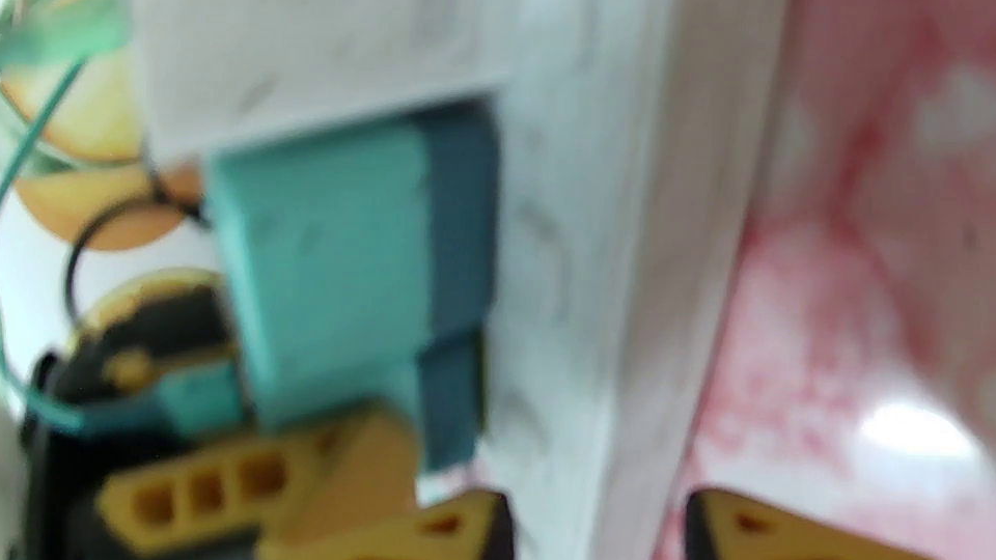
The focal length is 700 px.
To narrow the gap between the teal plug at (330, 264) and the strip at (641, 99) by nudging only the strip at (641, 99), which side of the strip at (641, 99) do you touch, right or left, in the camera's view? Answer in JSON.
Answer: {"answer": "right"}
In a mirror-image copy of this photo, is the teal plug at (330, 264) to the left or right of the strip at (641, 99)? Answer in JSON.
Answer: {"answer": "right"}
